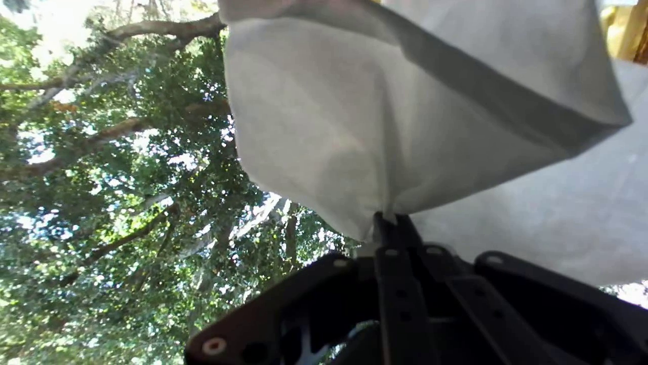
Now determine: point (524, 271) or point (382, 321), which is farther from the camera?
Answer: point (524, 271)
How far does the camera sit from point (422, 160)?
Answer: 6.7 inches
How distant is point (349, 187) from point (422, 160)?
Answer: 1.4 inches
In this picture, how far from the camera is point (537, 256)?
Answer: 7.6 inches
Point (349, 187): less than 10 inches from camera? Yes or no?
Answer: yes
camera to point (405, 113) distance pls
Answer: 6.6 inches
